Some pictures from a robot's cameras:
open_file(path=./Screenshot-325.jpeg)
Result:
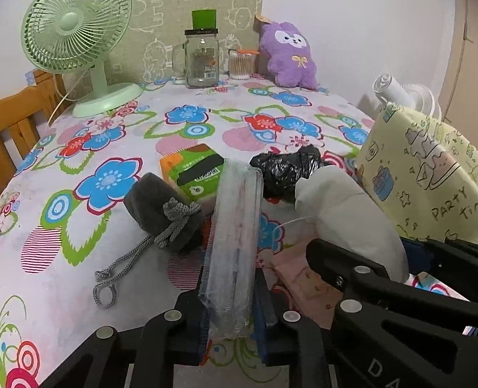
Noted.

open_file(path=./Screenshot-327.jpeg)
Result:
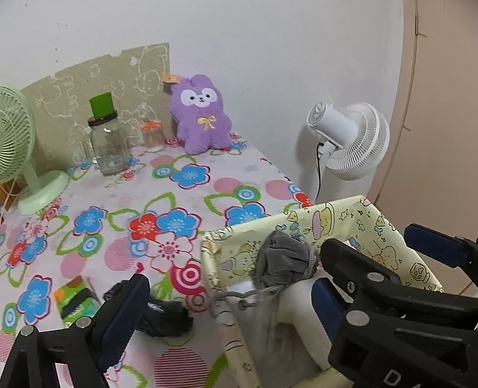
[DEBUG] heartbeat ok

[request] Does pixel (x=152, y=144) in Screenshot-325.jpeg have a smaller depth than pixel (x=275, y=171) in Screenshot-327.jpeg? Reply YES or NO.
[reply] YES
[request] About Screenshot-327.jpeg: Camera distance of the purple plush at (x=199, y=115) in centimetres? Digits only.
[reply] 50.1
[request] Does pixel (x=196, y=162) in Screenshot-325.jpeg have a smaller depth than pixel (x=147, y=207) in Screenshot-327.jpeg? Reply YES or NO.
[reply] YES
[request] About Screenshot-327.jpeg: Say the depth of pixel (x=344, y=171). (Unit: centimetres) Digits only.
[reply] 66.7
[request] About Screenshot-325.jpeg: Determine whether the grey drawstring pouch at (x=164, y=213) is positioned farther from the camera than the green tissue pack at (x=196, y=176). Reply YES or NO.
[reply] NO
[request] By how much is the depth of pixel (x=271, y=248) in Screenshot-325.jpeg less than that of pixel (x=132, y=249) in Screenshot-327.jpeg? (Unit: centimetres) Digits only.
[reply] 12.7
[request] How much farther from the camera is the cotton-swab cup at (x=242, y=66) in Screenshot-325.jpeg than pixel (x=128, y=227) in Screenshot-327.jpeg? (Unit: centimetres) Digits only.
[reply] 17.4
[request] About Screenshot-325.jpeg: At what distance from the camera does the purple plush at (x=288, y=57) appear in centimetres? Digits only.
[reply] 46.5
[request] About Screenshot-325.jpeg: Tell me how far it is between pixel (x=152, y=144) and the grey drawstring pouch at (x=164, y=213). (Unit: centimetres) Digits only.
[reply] 17.4
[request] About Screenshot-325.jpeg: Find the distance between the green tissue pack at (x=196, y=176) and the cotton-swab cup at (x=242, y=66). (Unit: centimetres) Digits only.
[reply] 44.4
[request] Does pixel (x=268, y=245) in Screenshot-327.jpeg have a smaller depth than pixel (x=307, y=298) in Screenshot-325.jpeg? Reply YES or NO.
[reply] NO
